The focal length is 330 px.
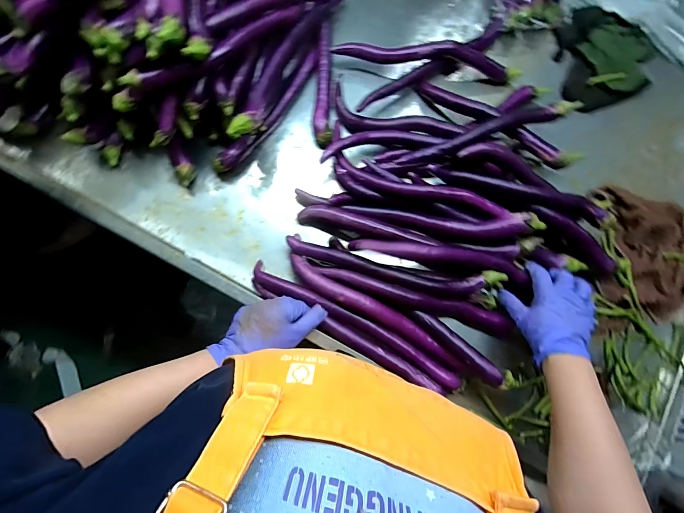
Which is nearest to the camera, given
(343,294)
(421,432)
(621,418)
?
(421,432)

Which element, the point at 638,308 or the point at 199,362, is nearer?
the point at 199,362

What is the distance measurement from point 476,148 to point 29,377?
190.2cm

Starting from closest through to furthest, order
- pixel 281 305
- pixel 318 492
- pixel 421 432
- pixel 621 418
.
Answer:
pixel 318 492 < pixel 421 432 < pixel 281 305 < pixel 621 418

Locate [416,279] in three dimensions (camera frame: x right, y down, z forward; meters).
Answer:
(0.114, 0.035, 0.505)

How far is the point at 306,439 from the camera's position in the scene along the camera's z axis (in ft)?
0.627

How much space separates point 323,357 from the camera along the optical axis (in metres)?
0.256

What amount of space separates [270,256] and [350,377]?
13.22 inches

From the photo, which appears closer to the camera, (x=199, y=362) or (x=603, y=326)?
(x=199, y=362)

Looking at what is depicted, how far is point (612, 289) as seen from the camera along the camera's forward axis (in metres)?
0.559

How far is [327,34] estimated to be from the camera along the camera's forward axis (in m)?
0.608

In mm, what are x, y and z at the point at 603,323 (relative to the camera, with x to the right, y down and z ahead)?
(447, 115, 567)

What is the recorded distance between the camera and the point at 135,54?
0.420 metres

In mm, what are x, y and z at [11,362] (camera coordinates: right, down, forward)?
(-1360, 435, 1367)

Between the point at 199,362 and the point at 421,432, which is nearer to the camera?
the point at 421,432

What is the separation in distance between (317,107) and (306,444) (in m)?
0.539

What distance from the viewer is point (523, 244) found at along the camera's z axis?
52.8 cm

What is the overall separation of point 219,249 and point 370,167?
10.96 inches

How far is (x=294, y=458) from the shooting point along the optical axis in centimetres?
18.1

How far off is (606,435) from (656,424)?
0.299m

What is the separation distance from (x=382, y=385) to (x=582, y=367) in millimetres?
289

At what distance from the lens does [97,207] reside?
0.526 m

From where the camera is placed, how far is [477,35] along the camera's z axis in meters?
0.683
